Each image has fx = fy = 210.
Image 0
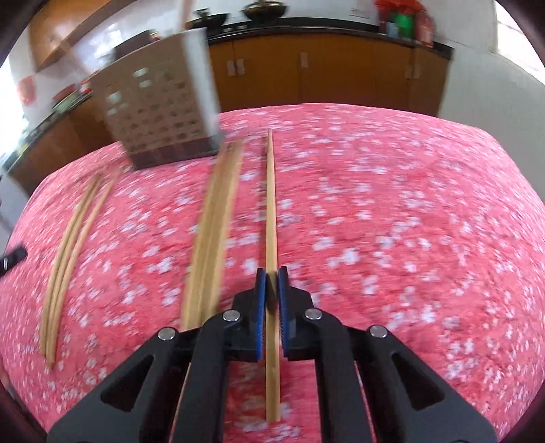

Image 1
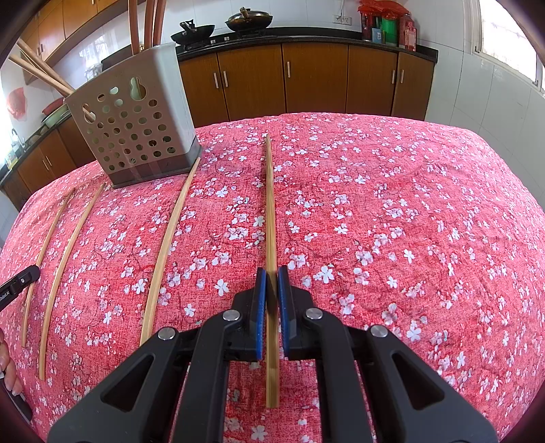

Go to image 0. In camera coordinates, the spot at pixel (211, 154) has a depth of 8.8 inches.
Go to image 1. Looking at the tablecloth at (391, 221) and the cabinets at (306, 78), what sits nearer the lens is the tablecloth.
